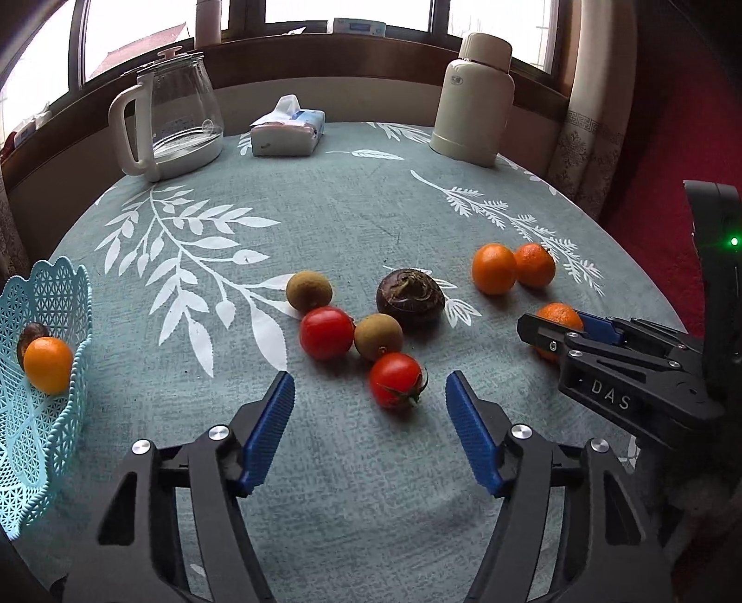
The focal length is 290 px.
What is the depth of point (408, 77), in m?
0.544
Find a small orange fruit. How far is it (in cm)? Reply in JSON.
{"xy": [493, 262], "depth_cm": 18.7}
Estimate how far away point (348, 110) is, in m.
0.572
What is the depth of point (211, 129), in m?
0.336
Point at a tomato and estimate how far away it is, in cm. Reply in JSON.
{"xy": [325, 329], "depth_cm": 14.5}
